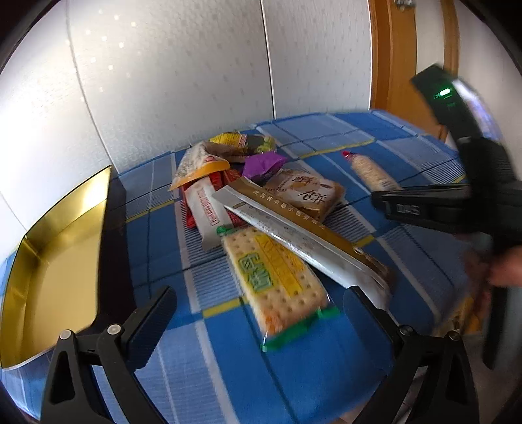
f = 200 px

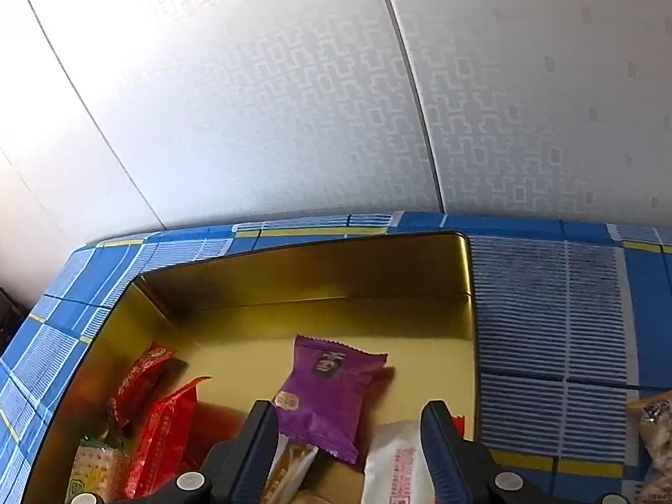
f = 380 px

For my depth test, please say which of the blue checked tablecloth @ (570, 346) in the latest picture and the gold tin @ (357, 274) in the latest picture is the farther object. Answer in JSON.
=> {"result": "gold tin"}
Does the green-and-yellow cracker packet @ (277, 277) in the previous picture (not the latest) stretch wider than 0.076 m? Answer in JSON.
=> {"result": false}
